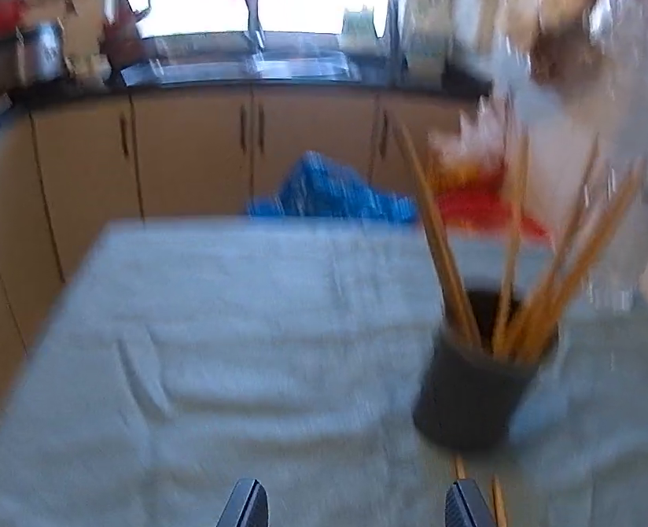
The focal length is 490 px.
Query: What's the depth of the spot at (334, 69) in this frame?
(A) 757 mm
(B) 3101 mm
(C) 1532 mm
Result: C
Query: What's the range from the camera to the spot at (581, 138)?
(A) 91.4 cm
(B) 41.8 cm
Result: A
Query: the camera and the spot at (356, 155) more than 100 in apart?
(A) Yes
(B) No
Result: B
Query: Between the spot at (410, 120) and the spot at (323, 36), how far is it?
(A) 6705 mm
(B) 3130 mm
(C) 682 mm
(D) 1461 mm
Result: C
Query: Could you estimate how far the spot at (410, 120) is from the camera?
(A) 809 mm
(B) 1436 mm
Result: B
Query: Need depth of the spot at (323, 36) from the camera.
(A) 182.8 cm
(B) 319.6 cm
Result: A
